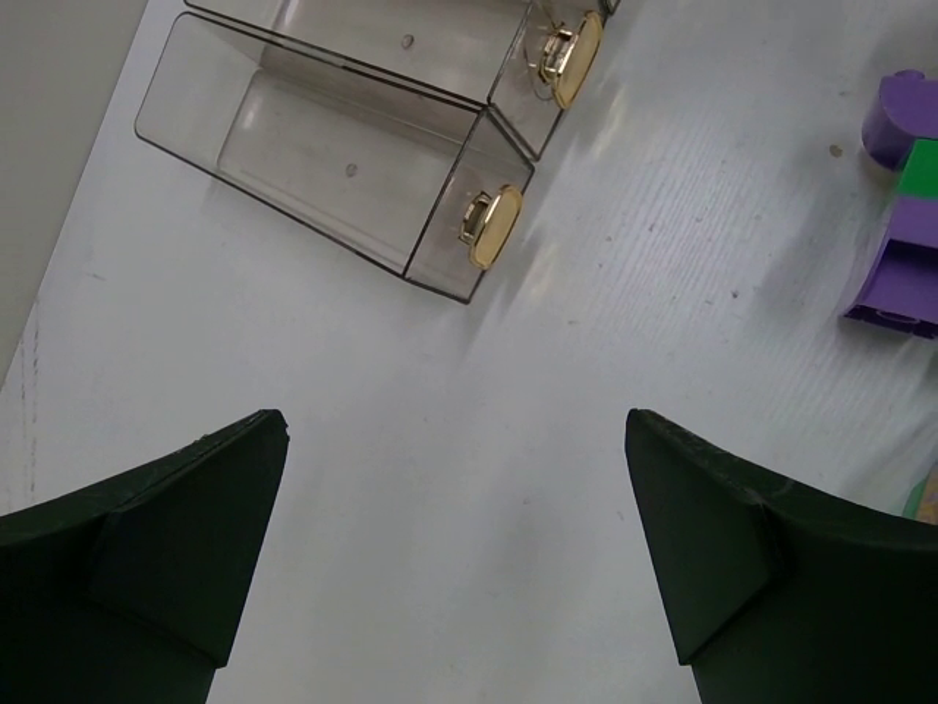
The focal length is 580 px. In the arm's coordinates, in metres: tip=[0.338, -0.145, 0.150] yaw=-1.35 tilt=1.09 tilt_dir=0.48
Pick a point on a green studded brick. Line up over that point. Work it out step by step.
Green studded brick: at (916, 169)
Where the gripper would land: (589, 429)
Error right in the picture: about 0.125 m
Error up in the picture: about 0.082 m
Picture right, in the arm's axes = (cos(yaw), sin(yaw)) = (cos(-1.35), sin(-1.35)) = (0.219, -0.976)
Picture up, in the arm's axes = (-sin(yaw), cos(yaw)) = (0.976, 0.219)
Move = error right * picture right + error up * picture up = 0.125 * (0.219, -0.976) + 0.082 * (0.976, 0.219) = (0.107, -0.104) m
New position = tip + move = (0.338, -0.145) + (0.107, -0.104) = (0.445, -0.249) m
Distance to move = sqrt(0.107^2 + (-0.104)^2) = 0.149 m
Lined up before the move (within 0.02 m)? 0.149 >= 0.02, so no
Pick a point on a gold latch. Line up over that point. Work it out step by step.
Gold latch: at (490, 219)
Where the gripper would land: (589, 429)
Error right in the picture: about -0.028 m
Error up in the picture: about 0.091 m
Picture right, in the arm's axes = (cos(yaw), sin(yaw)) = (cos(-1.35), sin(-1.35)) = (0.219, -0.976)
Picture up, in the arm's axes = (-sin(yaw), cos(yaw)) = (0.976, 0.219)
Move = error right * picture right + error up * picture up = -0.028 * (0.219, -0.976) + 0.091 * (0.976, 0.219) = (0.083, 0.047) m
New position = tip + move = (0.338, -0.145) + (0.083, 0.047) = (0.421, -0.098) m
Distance to move = sqrt(0.083^2 + 0.047^2) = 0.095 m
Lined up before the move (within 0.02 m)? 0.095 >= 0.02, so no
